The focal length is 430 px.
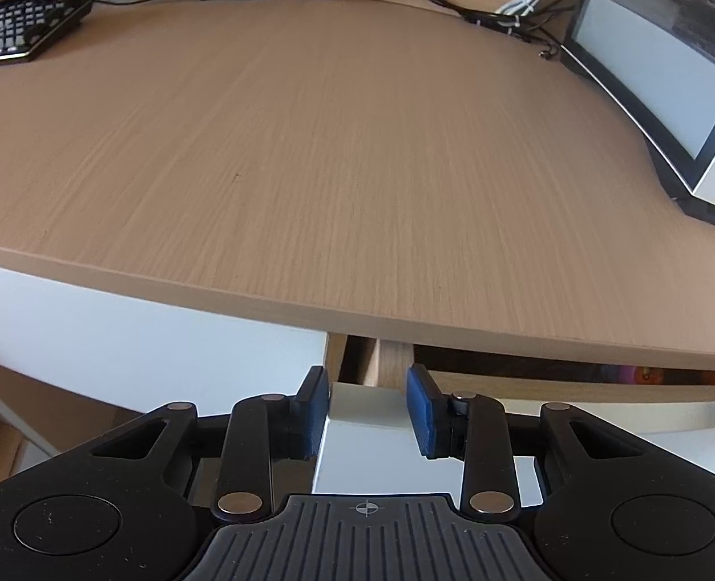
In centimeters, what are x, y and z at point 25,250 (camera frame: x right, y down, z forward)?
(-16.3, -1.8, 16.0)

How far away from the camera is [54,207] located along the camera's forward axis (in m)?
0.18

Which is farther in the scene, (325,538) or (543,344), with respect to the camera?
(543,344)

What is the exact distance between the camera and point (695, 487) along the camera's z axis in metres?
0.05

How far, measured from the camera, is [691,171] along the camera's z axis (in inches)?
10.40

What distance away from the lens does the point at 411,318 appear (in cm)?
17.5

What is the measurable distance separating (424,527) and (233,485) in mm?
32

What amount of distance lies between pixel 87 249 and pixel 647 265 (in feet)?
1.04

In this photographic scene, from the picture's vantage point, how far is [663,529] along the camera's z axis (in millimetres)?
45

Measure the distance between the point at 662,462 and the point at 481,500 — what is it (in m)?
0.04

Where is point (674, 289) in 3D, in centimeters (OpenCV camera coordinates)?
(20.3, 0.1, 21.7)

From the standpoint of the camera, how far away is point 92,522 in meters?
0.05

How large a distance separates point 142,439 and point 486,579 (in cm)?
7.3

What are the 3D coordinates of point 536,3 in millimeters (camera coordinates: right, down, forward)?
(278, -450, 510)

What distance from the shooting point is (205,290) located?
0.553 feet

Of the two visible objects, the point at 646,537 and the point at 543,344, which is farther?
the point at 543,344

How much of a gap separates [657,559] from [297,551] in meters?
0.05

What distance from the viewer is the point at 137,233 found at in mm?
179

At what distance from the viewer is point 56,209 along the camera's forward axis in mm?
179

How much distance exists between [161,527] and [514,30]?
27.13 inches
